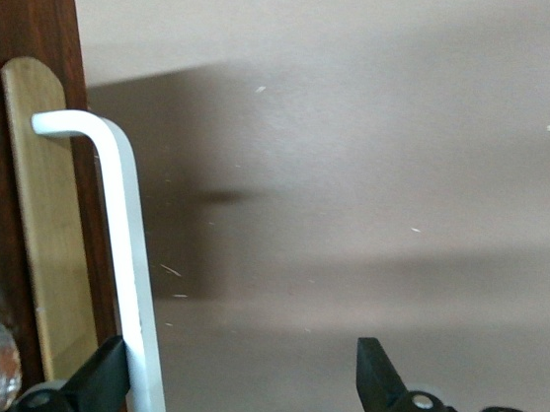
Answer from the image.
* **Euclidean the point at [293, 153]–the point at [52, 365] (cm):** 19
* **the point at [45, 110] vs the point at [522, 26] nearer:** point at [45, 110]
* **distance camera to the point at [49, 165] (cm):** 14
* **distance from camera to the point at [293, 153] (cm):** 27
